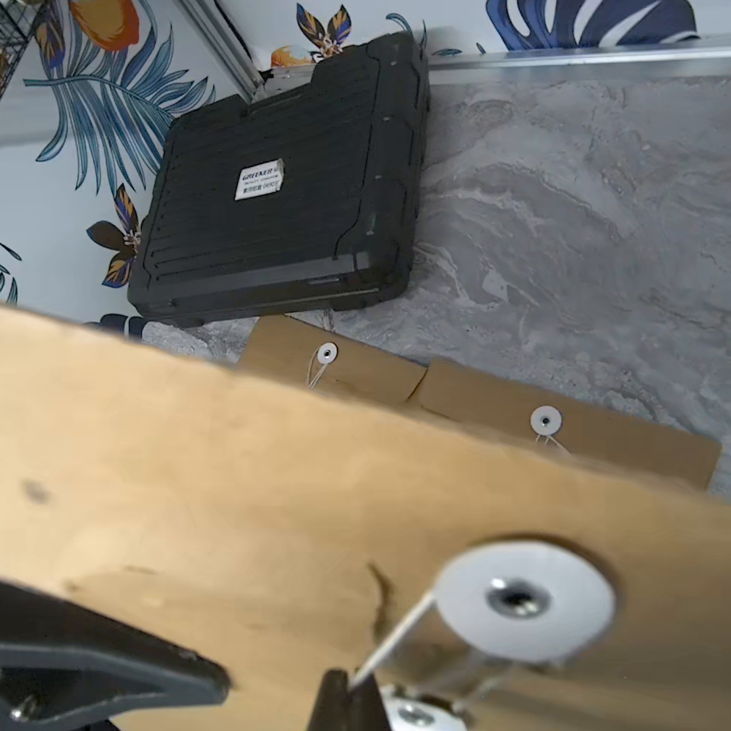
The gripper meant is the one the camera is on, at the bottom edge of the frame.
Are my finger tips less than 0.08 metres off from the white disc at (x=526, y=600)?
Yes

